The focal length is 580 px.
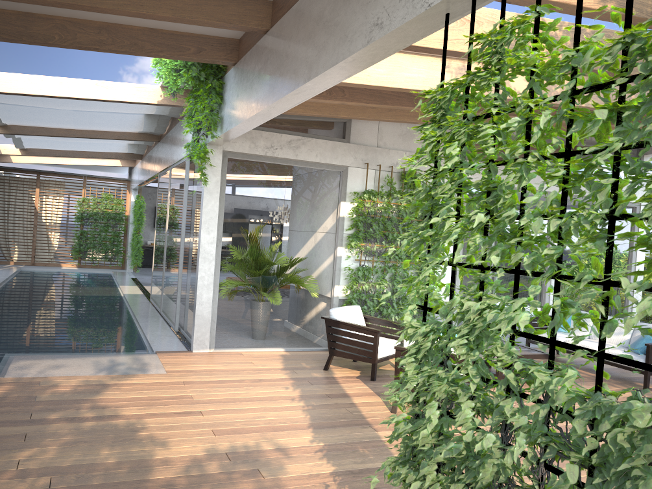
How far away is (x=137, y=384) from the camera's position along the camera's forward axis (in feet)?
19.1

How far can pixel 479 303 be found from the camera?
222 cm

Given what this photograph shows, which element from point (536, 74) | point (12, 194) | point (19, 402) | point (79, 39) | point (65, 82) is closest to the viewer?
point (536, 74)

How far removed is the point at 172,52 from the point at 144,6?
4.07 ft

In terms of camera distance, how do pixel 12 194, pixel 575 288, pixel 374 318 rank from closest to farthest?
pixel 575 288, pixel 374 318, pixel 12 194

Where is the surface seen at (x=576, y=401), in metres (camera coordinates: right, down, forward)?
(0.80, 0.50, 1.84)

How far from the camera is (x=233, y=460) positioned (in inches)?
160

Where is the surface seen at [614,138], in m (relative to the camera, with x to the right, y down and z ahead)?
(0.85, -0.31, 1.70)

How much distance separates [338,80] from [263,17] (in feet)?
5.06

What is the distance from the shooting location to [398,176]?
28.1 feet

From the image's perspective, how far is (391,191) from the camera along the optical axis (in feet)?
27.3

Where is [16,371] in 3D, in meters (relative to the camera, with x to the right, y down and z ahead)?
(-3.22, 1.32, 5.98)

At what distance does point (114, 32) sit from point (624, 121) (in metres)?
5.25

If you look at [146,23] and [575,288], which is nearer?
[575,288]

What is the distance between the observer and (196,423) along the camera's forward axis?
15.7ft

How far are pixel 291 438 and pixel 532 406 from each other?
9.76ft

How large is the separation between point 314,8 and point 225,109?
2.71m

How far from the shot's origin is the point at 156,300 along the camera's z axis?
11421 mm

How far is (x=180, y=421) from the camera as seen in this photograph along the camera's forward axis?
15.7ft

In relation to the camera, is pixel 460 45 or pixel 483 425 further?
pixel 460 45

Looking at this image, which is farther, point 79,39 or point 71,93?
point 71,93

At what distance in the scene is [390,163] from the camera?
8.47 m

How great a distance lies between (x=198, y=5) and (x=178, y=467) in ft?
12.0
